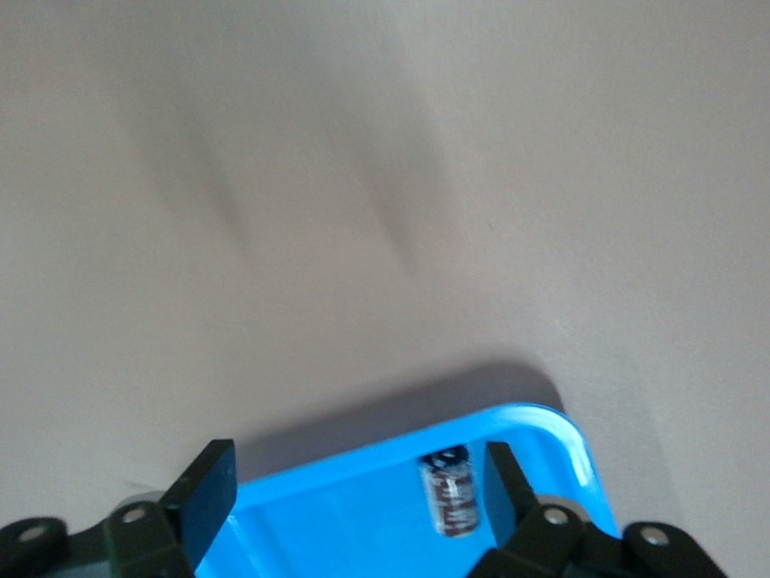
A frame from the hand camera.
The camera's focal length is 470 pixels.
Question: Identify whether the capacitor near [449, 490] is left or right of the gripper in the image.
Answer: Confirmed: right.

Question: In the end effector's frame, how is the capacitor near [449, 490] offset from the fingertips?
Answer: Move the gripper 1.7in to the right, 2.3in down and 3.7in forward.

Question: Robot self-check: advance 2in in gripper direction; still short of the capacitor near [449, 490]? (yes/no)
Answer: yes

